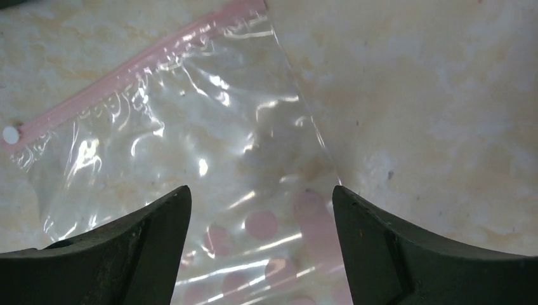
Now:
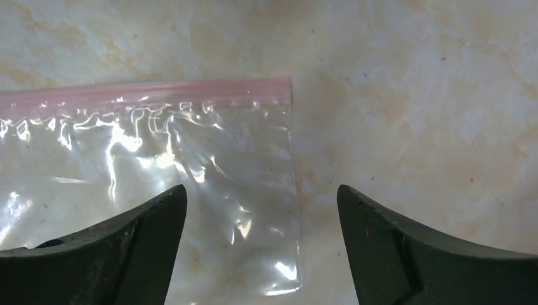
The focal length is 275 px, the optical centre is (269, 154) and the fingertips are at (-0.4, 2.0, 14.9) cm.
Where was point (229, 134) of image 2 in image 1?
[228, 54]
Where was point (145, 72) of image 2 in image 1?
[155, 36]
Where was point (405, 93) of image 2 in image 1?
out of view
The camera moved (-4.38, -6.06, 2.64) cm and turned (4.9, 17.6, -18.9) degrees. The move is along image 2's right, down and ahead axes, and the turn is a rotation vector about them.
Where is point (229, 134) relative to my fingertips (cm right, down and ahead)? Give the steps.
Same point in image 1: (228, 54)
Lens distortion: small
With the camera's turn undone = (228, 54) rotated by (-4.9, -17.6, 18.9) degrees = (173, 51)
Parallax in y = 51 − 134 = -83 px
Pixels from centre = 51 − 154 = -103 px
Depth = (focal length × move down − pixels from centre × move ahead) / parallax = (275 × (-6.06) − (-103) × 2.64) / (-83) = (-1666.5 − (-271.92)) / (-83) = -1394.58 / (-83) = 16.8 cm
Right of the camera = (x − centre x) × depth / focal length = (229 − 269) × 16.8 / 275 = -2.4 cm
Down from the camera = (y − centre y) × depth / focal length = (134 − 154) × 16.8 / 275 = -1.2 cm
Offset = (right, down, depth) − fingertips = (-2.4, -1.2, 16.8) − (-0.4, 2.0, 14.9) = (-2.0, -3.2, 1.9) cm
Is that point where the fingertips would close? no
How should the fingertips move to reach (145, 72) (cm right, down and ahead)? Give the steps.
Same point in image 1: (155, 36)
Lens distortion: small
With the camera's turn undone = (155, 36) rotated by (-4.9, -17.6, 18.9) degrees = (98, -3)
Parallax in y = -3 − 72 = -75 px
Pixels from centre = -3 − 154 = -157 px
Depth = (focal length × move down − pixels from centre × move ahead) / parallax = (275 × (-6.06) − (-157) × 2.64) / (-75) = (-1666.5 − (-414.48)) / (-75) = -1252.02 / (-75) = 16.7 cm
Right of the camera = (x − centre x) × depth / focal length = (145 − 269) × 16.7 / 275 = -7.5 cm
Down from the camera = (y − centre y) × depth / focal length = (72 − 154) × 16.7 / 275 = -5.0 cm
Offset = (right, down, depth) − fingertips = (-7.5, -5.0, 16.7) − (-0.4, 2.0, 14.9) = (-7.1, -7.0, 1.8) cm
Is that point where the fingertips would close? no
